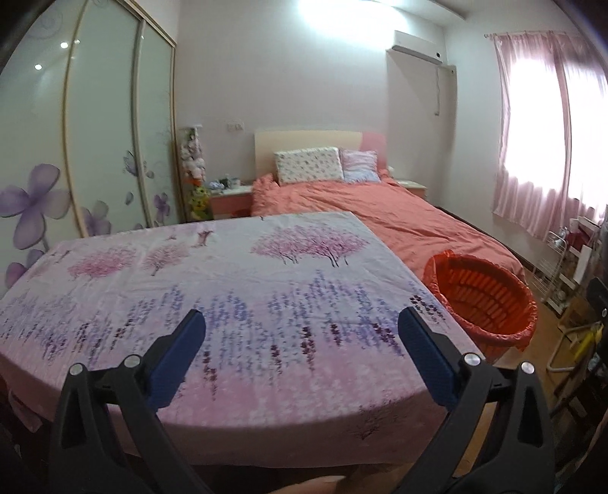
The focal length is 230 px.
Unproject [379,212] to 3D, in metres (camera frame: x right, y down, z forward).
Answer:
(0.520, -0.245, 1.522)

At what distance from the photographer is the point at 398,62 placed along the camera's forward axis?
2.026 meters

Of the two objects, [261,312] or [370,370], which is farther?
[261,312]

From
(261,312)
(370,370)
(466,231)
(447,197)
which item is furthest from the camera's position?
(447,197)

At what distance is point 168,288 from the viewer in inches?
14.26

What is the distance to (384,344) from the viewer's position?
0.263 m

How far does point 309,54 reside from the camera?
6.177 ft

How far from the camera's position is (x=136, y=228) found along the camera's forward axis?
4.526 feet

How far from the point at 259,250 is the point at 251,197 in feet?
5.676

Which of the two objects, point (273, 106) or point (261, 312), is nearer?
point (261, 312)

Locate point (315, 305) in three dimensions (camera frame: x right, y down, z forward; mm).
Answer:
(17, 84, 336)

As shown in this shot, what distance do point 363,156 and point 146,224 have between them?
2.211 metres

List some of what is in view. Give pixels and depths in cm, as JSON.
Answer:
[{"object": "floral-clothed table", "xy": [227, 289], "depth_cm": 36.8}]

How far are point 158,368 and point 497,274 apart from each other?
2.046ft

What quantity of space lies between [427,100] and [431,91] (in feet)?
0.563

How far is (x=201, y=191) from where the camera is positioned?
2.204m

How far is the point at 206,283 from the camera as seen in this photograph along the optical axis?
0.383 m

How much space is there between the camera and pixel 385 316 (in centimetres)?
30.7
